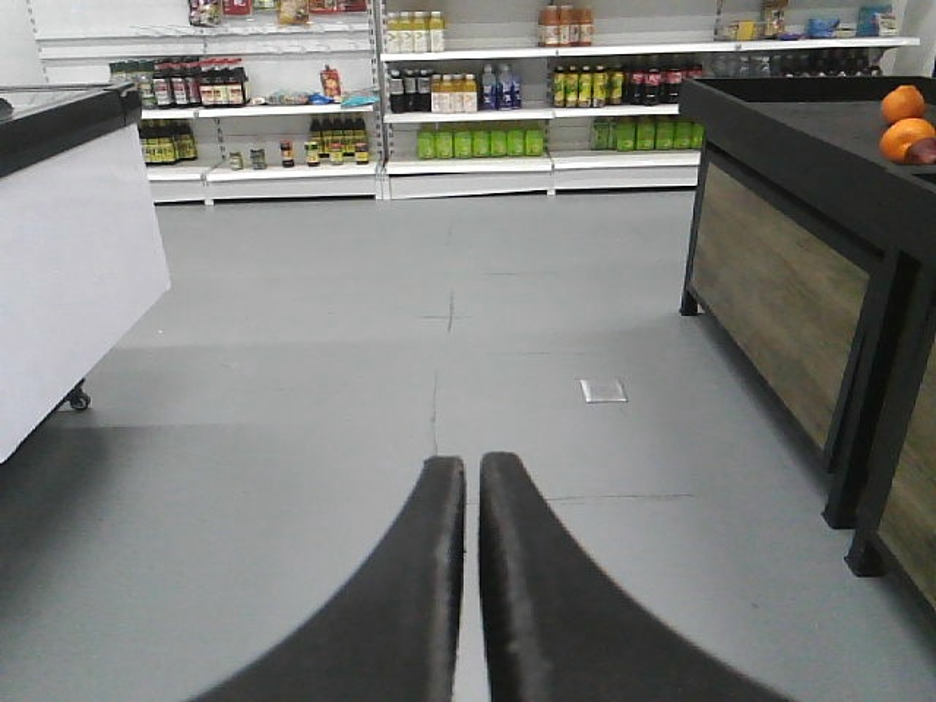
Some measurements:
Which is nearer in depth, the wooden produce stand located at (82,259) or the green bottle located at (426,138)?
The wooden produce stand
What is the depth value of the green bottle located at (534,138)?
Approximately 401.4 cm
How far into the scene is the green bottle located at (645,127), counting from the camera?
Approximately 403.9 cm
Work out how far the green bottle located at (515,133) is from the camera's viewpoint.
Approximately 399.9 cm
